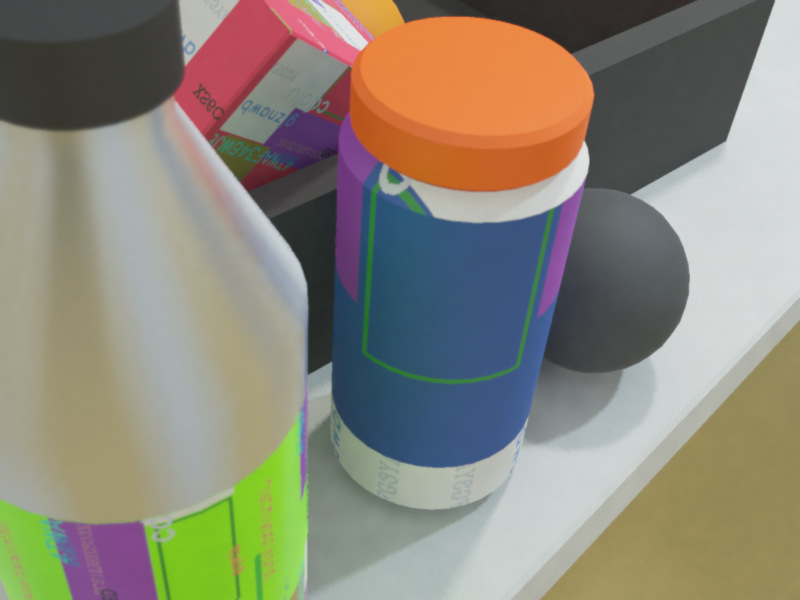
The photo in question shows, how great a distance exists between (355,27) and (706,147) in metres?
0.191

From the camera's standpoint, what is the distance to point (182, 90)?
0.864 feet

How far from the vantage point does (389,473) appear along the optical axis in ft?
0.946

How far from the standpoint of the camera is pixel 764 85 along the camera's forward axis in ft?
1.652

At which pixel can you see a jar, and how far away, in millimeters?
(450,251), 227 millimeters

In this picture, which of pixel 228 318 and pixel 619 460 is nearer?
pixel 228 318

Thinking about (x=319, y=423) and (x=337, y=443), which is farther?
(x=319, y=423)

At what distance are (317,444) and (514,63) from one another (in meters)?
0.143

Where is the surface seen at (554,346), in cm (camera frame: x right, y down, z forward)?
(5.0, 1.5, 32.2)

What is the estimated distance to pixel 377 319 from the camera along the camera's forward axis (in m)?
0.251

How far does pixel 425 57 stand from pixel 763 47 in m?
0.364

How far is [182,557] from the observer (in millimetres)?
173

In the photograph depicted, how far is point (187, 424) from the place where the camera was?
0.498 ft

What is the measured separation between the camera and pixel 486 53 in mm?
236

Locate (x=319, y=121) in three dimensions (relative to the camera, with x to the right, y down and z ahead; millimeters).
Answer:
(-24, -53, 294)

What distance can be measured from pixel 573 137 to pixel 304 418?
88 millimetres

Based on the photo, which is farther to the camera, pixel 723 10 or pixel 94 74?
pixel 723 10

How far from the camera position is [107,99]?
0.129 meters
